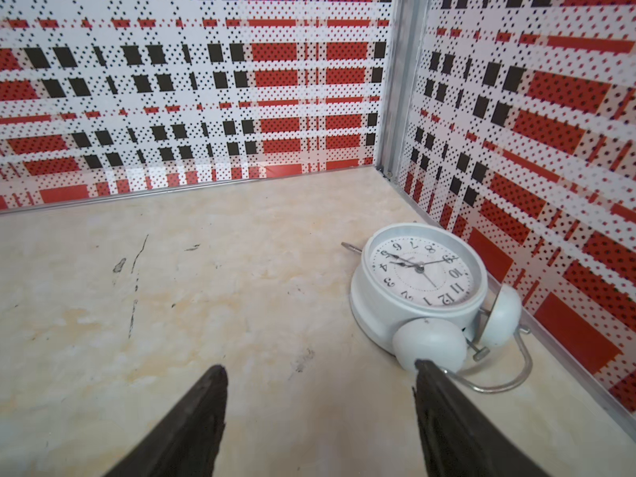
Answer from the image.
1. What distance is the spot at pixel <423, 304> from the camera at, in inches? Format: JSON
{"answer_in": 8.2}
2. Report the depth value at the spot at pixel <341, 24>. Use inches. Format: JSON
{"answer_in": 16.0}
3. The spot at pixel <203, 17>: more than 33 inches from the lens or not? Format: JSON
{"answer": false}
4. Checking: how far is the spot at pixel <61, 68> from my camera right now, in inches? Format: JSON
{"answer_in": 14.1}
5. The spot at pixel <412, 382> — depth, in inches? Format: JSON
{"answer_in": 8.4}
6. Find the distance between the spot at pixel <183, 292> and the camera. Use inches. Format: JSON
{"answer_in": 10.9}
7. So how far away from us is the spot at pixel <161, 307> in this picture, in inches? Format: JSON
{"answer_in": 10.4}
